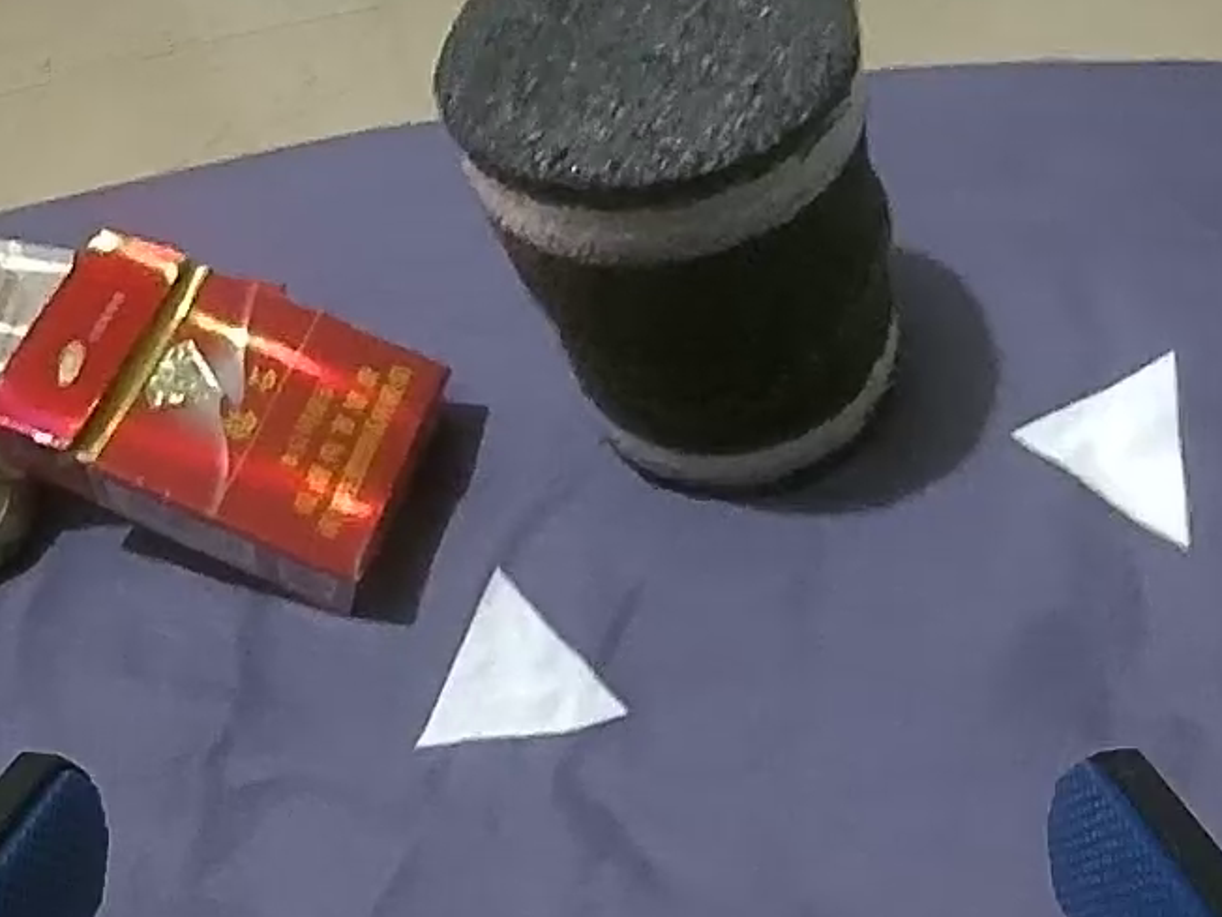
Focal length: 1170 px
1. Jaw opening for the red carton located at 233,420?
Approximately 6.2 centimetres.
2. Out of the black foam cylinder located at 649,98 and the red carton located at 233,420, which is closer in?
The black foam cylinder is nearer.
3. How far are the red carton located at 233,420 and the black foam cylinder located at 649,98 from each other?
Around 12.4 centimetres, point to point.
